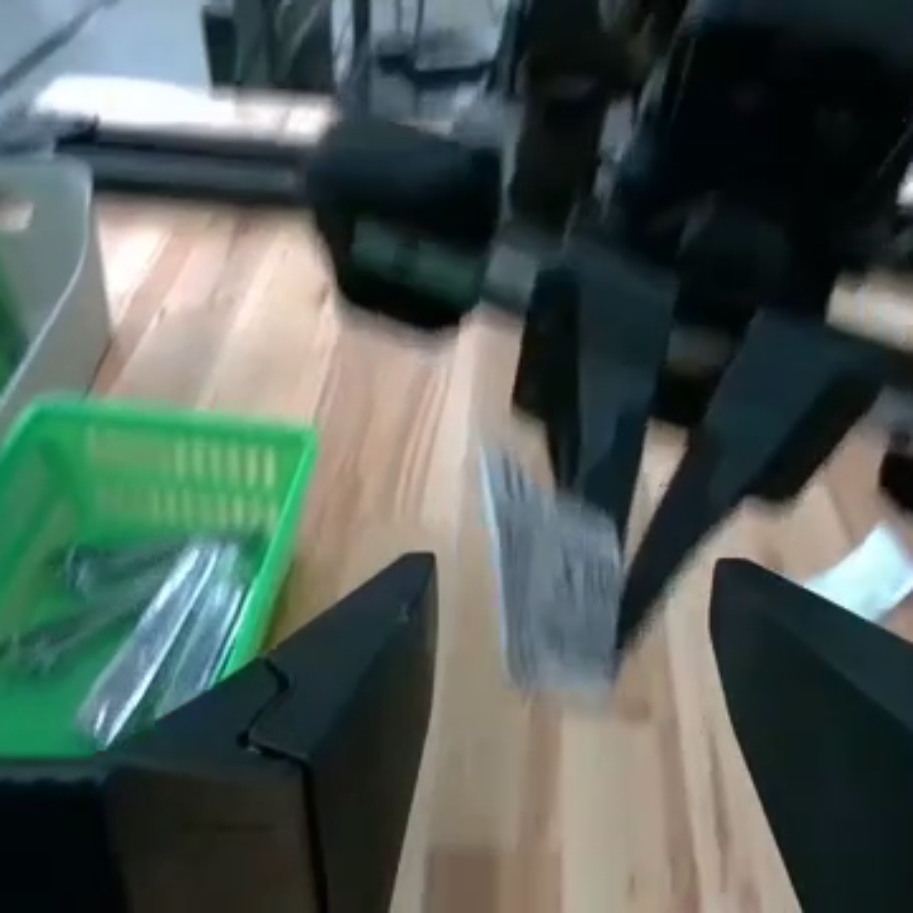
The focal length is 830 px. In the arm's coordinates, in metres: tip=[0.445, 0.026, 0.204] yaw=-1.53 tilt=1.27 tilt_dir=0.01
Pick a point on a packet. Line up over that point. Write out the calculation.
Packet: pixel (546, 576)
Where the gripper would land: (570, 663)
Offset right in the picture ≈ -0.005 m
Offset up in the picture ≈ 0.008 m
Picture right, in the arm's axes = (cos(yaw), sin(yaw)) = (cos(-1.53), sin(-1.53)) = (0.041, -0.999)
Picture up, in the arm's axes = (-sin(yaw), cos(yaw)) = (0.999, 0.041)
Move = offset right * picture right + offset up * picture up = -0.005 * (0.041, -0.999) + 0.008 * (0.999, 0.041) = (0.008, 0.005) m
New position = tip + move = (0.445, 0.026) + (0.008, 0.005) = (0.453, 0.031) m
Length of the move = sqrt(0.008^2 + 0.005^2) = 0.009 m
Lined up before moving (within 0.02 m)? 0.009 < 0.02, so yes
